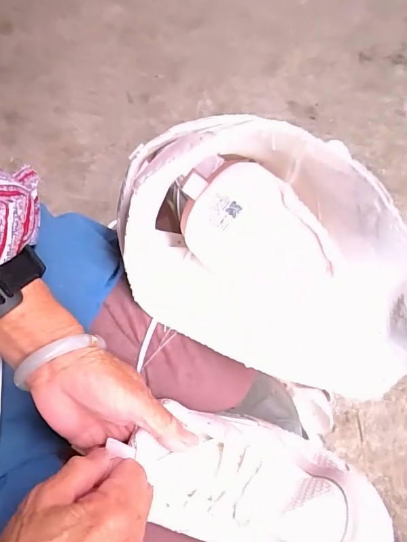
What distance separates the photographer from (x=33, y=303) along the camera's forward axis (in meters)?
0.257

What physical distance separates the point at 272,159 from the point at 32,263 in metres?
0.182

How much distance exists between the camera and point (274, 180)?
0.291m

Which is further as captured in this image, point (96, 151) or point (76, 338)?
point (96, 151)

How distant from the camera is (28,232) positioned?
0.893ft

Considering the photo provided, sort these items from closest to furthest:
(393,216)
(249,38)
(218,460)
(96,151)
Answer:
1. (393,216)
2. (218,460)
3. (96,151)
4. (249,38)

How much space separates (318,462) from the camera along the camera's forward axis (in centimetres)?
30.2

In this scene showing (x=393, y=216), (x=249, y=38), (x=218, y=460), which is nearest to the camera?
(x=393, y=216)

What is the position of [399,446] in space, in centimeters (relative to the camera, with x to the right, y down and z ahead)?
(30.0, 27.6, 64.3)

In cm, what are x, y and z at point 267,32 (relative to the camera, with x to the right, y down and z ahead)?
(12.2, -47.8, 90.9)

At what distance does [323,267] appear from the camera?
298mm

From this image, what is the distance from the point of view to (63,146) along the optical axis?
82.2cm

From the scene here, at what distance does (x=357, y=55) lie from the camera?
3.098 ft

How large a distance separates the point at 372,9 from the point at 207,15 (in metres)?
0.364

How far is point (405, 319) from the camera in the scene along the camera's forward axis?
288mm

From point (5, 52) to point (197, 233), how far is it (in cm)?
84.4

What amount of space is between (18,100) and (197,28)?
409 mm

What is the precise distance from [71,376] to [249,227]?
161 millimetres

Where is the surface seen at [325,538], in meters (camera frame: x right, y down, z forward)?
(0.074, 0.164, 0.242)

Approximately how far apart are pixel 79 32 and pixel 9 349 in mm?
874

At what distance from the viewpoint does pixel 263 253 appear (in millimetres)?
303

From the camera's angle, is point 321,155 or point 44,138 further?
point 44,138

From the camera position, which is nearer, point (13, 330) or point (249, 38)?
point (13, 330)
